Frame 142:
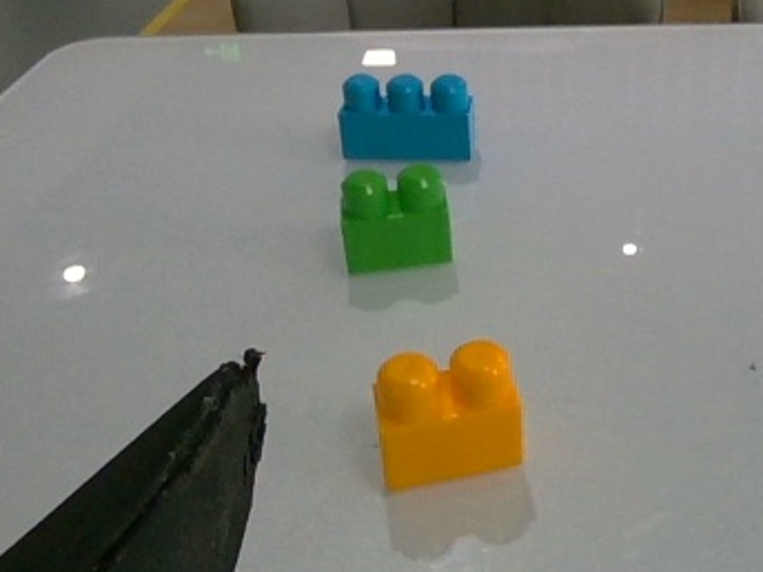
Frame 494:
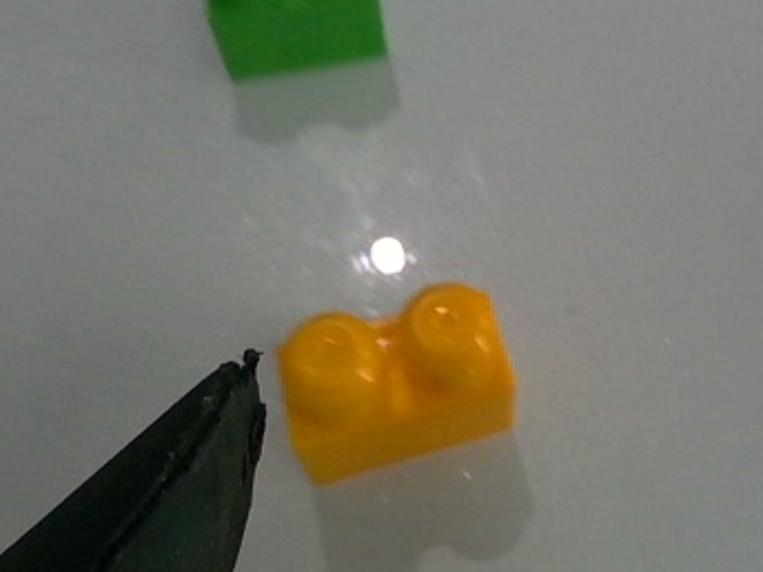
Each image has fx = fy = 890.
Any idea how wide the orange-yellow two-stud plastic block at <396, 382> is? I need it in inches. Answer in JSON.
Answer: {"answer_in": 2}
